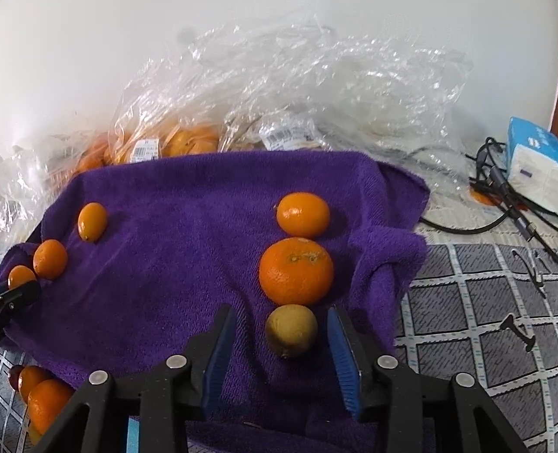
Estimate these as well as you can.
**Question:** Is the spot at (490,226) located more distant from the camera compared to the spot at (252,27)? Reply YES or NO.
**Answer:** NO

**Question:** Is the spot at (491,107) located more distant from the camera compared to the spot at (60,245)? Reply YES or NO.
**Answer:** YES

**Question:** Is the spot at (488,108) located more distant from the camera compared to the spot at (216,386)? Reply YES or NO.
**Answer:** YES

**Question:** what depth is the spot at (385,398) at
In m, please. Reply in plain English.
**Answer:** The z-distance from the camera to the spot at (385,398) is 0.060 meters.

